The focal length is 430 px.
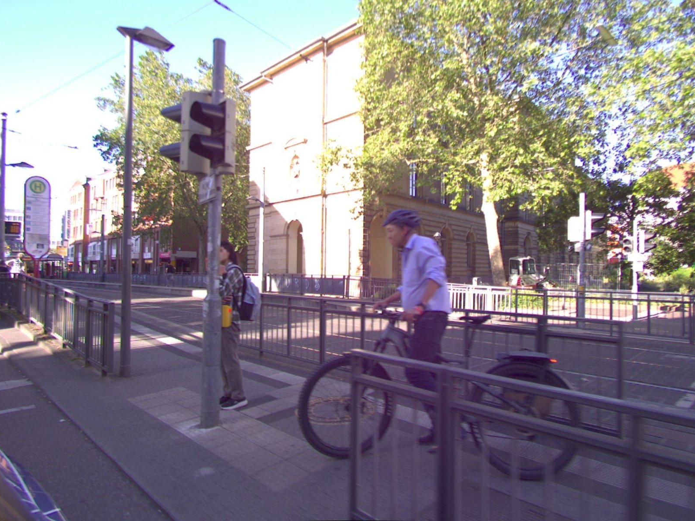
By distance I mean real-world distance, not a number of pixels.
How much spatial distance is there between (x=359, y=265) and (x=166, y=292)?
11333 millimetres

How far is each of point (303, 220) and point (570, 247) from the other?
1745 cm

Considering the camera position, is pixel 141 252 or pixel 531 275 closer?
pixel 531 275

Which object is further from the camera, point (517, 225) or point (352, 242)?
point (517, 225)

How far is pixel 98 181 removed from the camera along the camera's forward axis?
2872 inches

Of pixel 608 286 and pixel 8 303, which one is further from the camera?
pixel 608 286

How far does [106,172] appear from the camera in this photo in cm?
7488

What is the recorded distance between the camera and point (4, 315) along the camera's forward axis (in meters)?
10.7

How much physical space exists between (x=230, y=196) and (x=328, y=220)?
1535cm

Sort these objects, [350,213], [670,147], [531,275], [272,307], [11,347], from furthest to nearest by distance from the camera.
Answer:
[531,275], [350,213], [272,307], [670,147], [11,347]

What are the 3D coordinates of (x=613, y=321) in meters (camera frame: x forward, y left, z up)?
(3.15, -1.96, -0.44)

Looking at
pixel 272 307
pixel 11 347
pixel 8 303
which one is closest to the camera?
pixel 11 347

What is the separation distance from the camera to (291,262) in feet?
100

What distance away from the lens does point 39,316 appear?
8.71 metres

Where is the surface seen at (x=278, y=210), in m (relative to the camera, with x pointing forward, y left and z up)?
(30.91, 4.86, 3.43)

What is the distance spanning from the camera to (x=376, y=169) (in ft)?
65.7

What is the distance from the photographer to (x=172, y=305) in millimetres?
17115

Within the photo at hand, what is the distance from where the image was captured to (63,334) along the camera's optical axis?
768cm

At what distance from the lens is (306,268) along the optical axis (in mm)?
28662

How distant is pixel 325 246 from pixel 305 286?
813 centimetres

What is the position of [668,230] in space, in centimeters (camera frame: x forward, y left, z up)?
(2197, -1662, 150)

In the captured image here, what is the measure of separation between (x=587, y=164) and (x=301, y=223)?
18.1m

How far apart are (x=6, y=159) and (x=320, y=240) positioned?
637 inches
